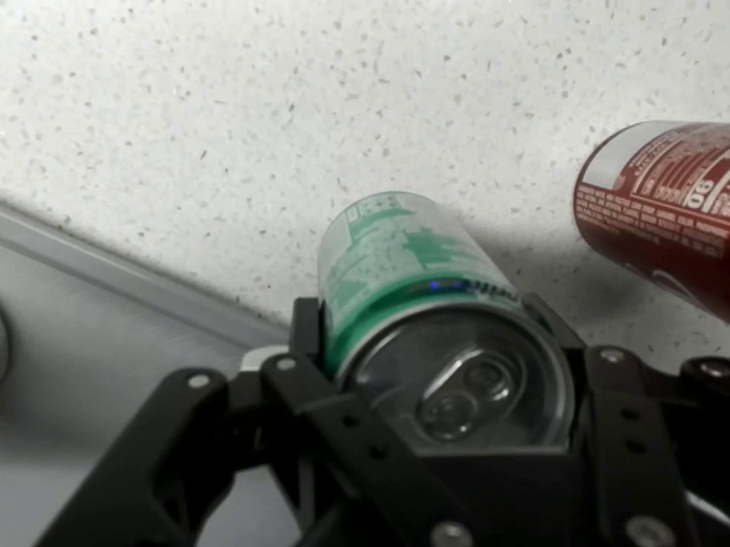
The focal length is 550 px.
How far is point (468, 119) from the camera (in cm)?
21.9
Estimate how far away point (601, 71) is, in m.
0.21
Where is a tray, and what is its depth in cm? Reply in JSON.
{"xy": [111, 325], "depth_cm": 24.0}
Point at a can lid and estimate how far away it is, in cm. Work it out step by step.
Location: (462, 378)
Endpoints: (347, 385), (568, 374)
Apparent span = √((568 - 347)² + (385 - 374)²) = 221 px
Physical span ≈ 5.2 cm
Distance = focal length × physical span / apparent span = 550 × 5.2 / 221 = 12.9 cm
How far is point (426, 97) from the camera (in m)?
0.22
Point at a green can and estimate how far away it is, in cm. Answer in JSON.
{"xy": [439, 348], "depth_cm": 13.0}
